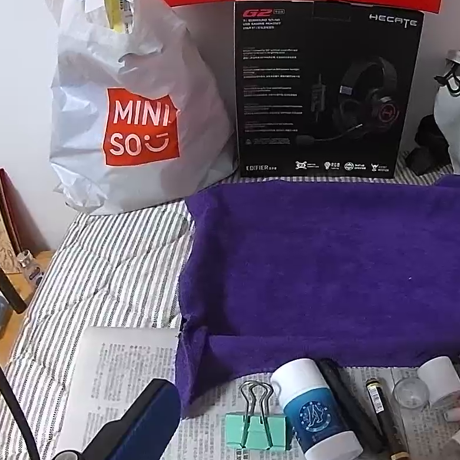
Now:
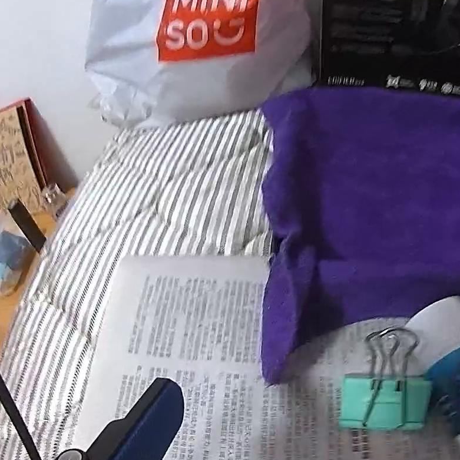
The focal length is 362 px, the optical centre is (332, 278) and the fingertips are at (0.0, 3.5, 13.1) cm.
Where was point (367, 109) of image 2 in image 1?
[271, 200]
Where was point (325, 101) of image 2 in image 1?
[236, 196]
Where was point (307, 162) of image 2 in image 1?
[217, 254]
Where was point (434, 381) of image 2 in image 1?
[286, 417]
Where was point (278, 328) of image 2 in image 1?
[182, 383]
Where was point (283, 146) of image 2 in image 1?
[199, 241]
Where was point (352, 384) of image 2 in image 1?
[230, 418]
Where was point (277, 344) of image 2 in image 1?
[182, 393]
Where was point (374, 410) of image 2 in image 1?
[248, 437]
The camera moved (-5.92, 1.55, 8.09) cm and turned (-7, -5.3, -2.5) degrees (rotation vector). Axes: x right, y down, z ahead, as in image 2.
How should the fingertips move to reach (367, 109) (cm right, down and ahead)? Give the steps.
In image 1: (271, 200)
Lens distortion: too large to triangulate
Depth ≈ 29.6 cm
Right of the camera ≈ 3.1 cm
Down from the camera ≈ -15.1 cm
From the fingertips = (right, down, depth) − fingertips = (3.1, -15.1, 29.6) − (0.0, 3.5, 13.1) = (3.1, -18.6, 16.5) cm
Is that point where the fingertips would close? no
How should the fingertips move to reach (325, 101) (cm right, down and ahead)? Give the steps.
In image 1: (236, 196)
Lens distortion: too large to triangulate
Depth ≈ 29.1 cm
Right of the camera ≈ -0.6 cm
Down from the camera ≈ -15.6 cm
From the fingertips = (right, down, depth) − fingertips = (-0.6, -15.6, 29.1) − (0.0, 3.5, 13.1) = (-0.6, -19.1, 16.0) cm
Is that point where the fingertips would close? no
